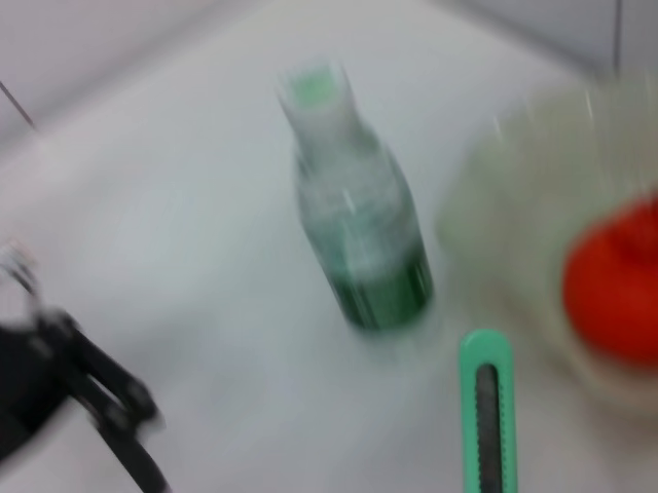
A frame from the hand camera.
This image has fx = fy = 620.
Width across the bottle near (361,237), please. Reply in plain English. A gripper closing on the bottle near (361,237) needs an opening of about 5.6cm.
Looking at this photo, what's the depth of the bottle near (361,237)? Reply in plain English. The distance between the lens and the bottle near (361,237) is 31.1cm.
